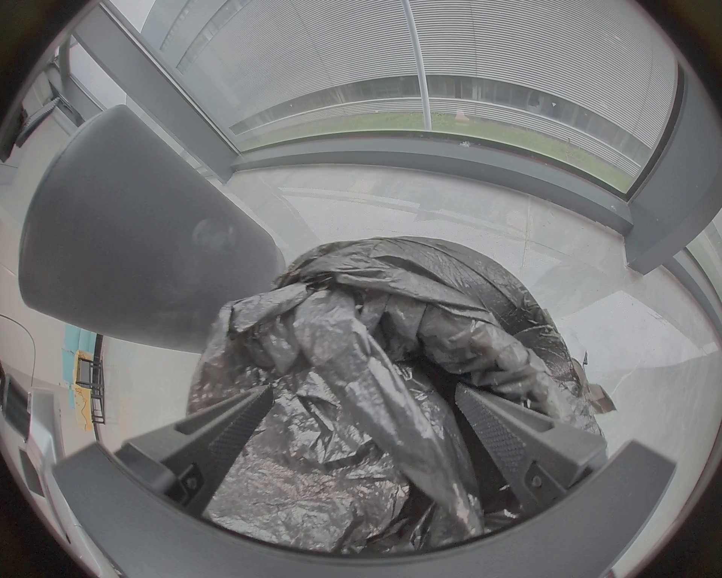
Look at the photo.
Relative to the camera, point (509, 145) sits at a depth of 29.5 cm.
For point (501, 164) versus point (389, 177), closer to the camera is point (501, 164).
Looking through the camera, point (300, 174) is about 55.4 cm away.
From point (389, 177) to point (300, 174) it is 30.7 cm.
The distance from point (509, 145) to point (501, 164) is 7.4 cm.
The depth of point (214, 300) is 25.2 cm.
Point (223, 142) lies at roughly 62.5 cm from the camera.
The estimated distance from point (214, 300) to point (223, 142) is 86.7 cm.
